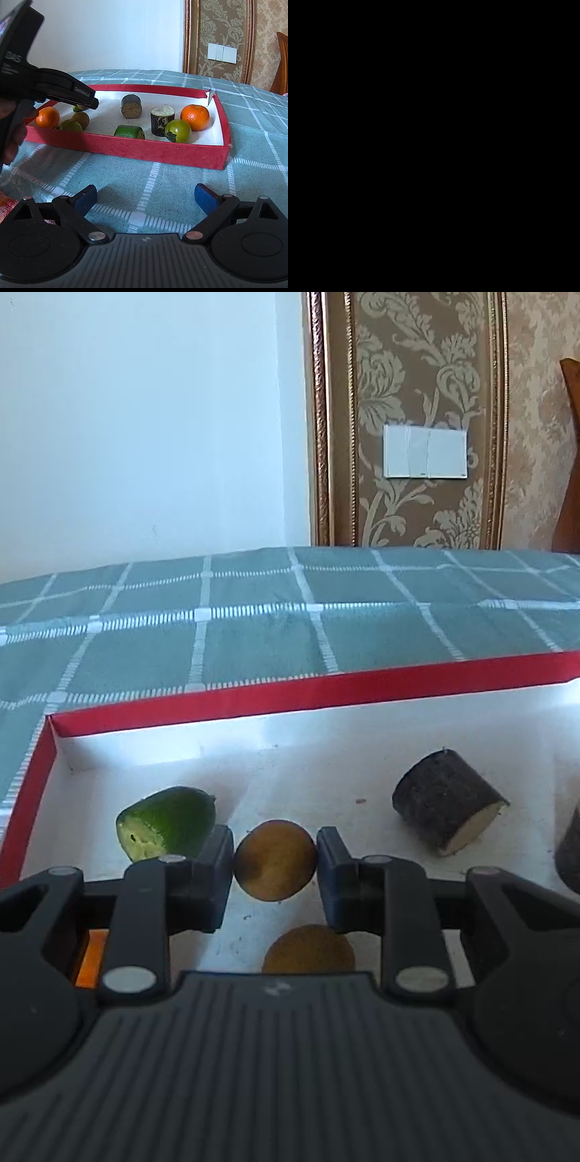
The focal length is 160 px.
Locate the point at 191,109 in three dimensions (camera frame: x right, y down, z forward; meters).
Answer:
(0.069, -0.051, 0.234)

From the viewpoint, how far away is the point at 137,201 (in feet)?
0.489

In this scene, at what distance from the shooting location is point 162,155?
0.594ft

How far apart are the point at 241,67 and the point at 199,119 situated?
0.792 metres

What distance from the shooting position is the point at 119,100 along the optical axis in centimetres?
34.2

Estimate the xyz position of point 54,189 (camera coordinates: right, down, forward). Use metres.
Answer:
(-0.098, 0.049, 0.157)

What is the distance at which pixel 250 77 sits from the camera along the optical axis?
0.786 meters

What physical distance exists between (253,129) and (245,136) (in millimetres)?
34

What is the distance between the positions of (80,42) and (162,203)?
960 mm

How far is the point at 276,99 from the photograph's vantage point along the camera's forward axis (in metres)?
0.430

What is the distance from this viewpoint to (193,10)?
1.903 ft

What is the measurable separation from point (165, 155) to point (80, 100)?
10.9 centimetres

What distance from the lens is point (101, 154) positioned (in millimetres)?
205

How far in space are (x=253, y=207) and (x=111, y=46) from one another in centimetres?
94.1

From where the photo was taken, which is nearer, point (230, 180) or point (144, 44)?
point (230, 180)

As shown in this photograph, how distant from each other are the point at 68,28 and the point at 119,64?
15.48 inches

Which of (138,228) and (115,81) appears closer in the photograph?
(138,228)

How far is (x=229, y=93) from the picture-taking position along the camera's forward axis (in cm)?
41.2

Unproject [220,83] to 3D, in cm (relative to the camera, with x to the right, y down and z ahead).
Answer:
(25.9, -21.0, 49.8)

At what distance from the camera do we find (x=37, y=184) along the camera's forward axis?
6.31 inches

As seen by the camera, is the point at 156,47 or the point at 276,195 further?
the point at 156,47

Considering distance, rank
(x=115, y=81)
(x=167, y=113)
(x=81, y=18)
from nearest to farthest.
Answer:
(x=167, y=113) < (x=115, y=81) < (x=81, y=18)

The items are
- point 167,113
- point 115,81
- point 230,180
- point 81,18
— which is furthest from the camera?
point 81,18
